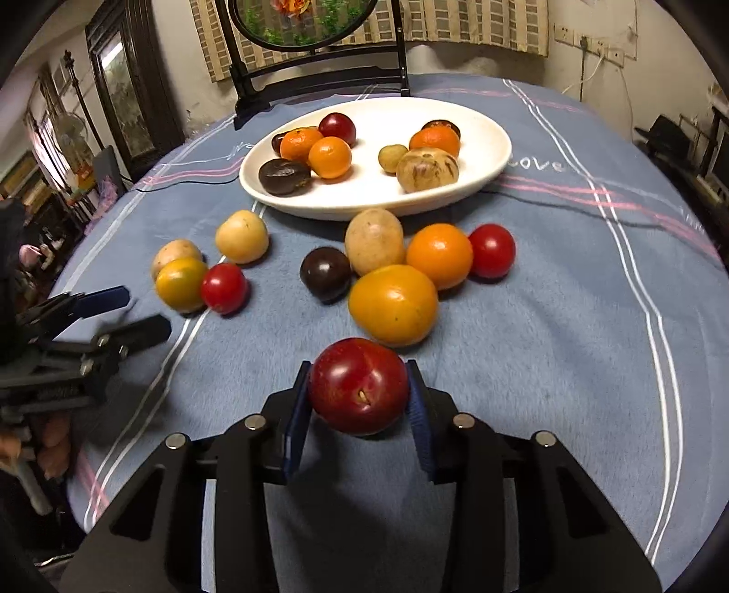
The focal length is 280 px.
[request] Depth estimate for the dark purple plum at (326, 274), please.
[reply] Approx. 14.6 cm.
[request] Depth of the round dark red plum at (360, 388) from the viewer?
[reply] Approx. 9.3 cm.
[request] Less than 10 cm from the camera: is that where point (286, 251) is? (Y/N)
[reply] N.
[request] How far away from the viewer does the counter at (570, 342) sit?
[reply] Approx. 11.8 cm.
